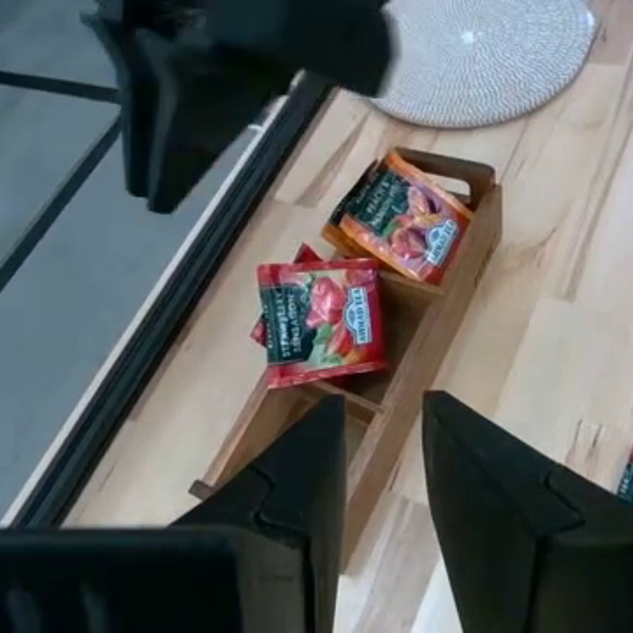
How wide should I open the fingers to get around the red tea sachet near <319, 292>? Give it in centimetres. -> 6.4 cm wide.
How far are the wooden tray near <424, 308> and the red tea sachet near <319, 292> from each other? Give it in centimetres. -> Roughly 6.5 cm.
